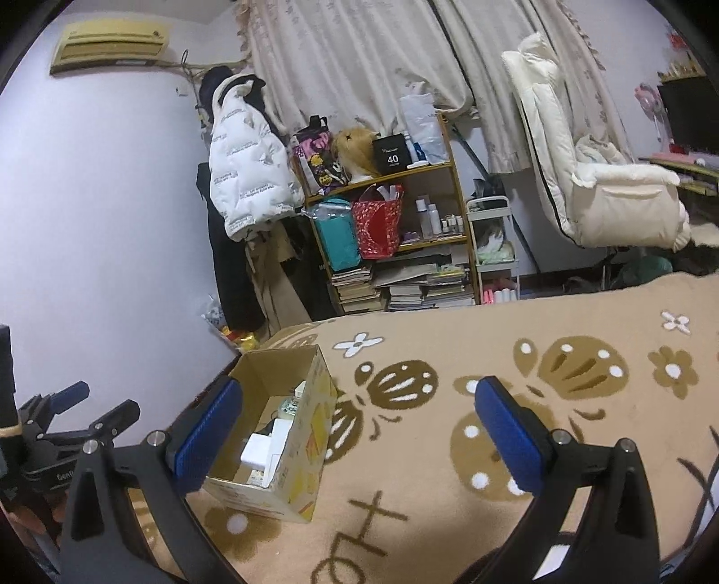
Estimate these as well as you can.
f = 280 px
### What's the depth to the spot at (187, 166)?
1.188 meters

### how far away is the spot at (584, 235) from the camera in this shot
0.634 meters

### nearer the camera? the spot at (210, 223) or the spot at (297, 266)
the spot at (210, 223)

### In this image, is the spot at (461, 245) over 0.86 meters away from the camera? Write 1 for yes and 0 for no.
1

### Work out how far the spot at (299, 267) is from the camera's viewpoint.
1.387 meters

